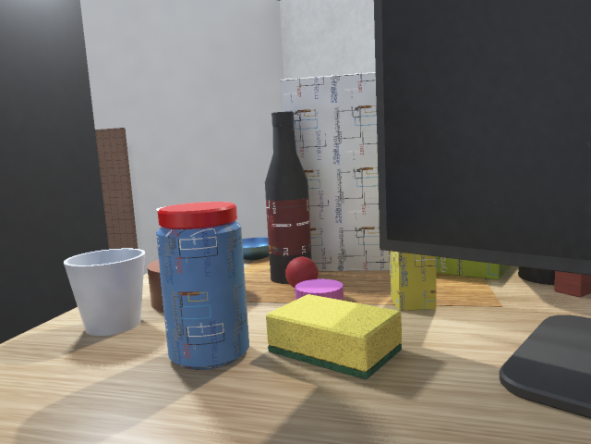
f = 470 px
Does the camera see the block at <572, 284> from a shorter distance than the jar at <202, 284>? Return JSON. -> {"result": false}
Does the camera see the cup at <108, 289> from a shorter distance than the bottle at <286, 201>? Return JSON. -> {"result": true}
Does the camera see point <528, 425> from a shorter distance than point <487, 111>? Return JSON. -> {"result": true}
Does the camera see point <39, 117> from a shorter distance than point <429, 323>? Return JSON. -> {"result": false}
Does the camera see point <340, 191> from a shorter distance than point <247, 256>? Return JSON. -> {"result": true}
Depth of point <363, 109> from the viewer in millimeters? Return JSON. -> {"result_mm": 647}
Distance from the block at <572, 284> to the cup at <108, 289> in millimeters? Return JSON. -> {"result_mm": 510}
